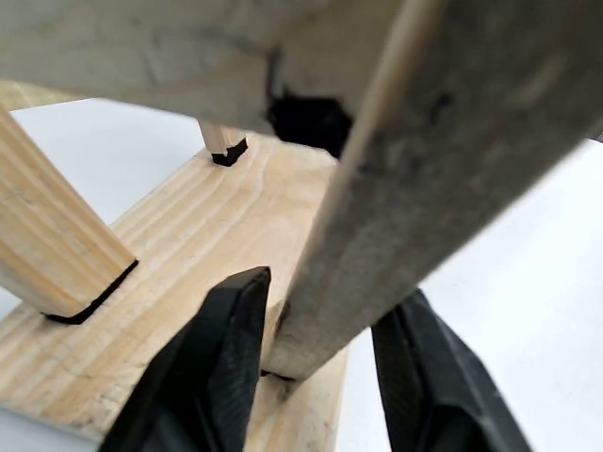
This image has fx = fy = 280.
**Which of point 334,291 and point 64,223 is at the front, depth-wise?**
Point 334,291.

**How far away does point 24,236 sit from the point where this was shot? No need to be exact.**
0.10 meters.

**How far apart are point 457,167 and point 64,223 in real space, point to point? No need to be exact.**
0.14 meters.

